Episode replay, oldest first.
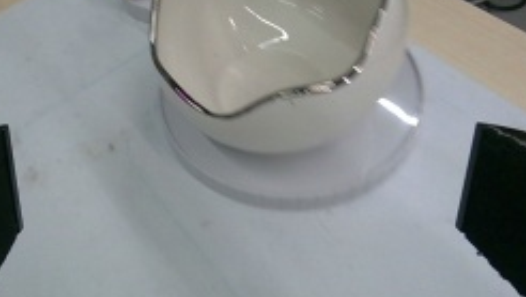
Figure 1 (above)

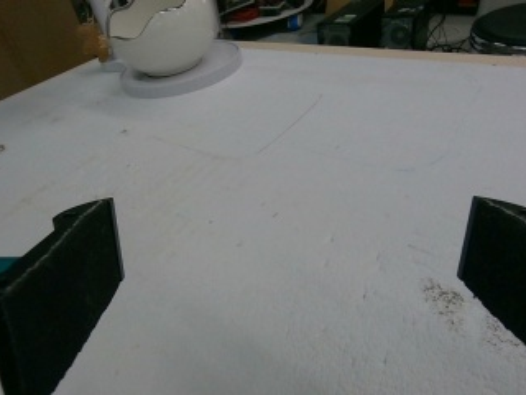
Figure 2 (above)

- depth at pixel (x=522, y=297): 7.5 cm.
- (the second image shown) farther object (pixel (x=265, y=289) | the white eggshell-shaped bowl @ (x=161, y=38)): The white eggshell-shaped bowl @ (x=161, y=38).
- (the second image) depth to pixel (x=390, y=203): 23.0 cm.
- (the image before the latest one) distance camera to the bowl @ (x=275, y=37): 29.3 cm.
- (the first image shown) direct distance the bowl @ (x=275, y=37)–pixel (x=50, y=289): 20.0 cm.
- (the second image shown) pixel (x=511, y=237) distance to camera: 7.6 cm.
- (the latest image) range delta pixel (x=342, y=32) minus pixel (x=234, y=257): 133.1 cm.
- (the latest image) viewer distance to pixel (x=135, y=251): 23.1 cm.
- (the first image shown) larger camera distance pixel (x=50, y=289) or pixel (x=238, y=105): Pixel (x=238, y=105).
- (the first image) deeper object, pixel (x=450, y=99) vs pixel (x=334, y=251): Pixel (x=450, y=99).
